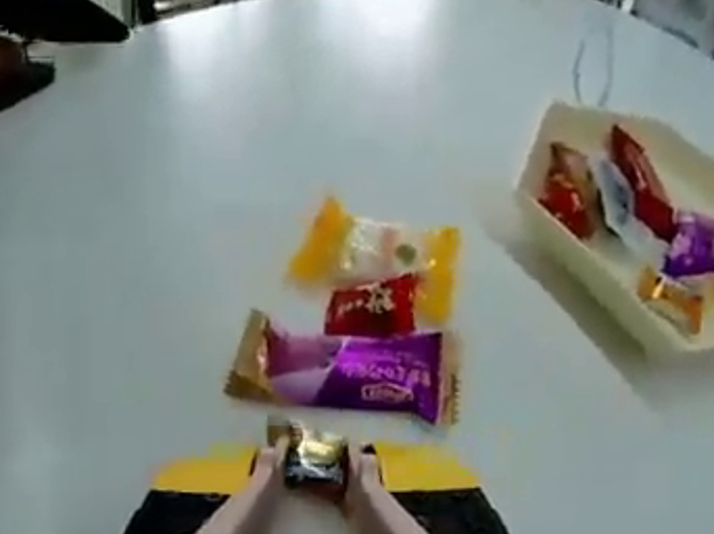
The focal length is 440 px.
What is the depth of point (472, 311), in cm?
20.4
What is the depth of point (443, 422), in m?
0.160
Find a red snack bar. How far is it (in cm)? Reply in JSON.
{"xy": [366, 309], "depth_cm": 18.3}
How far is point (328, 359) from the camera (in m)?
0.166
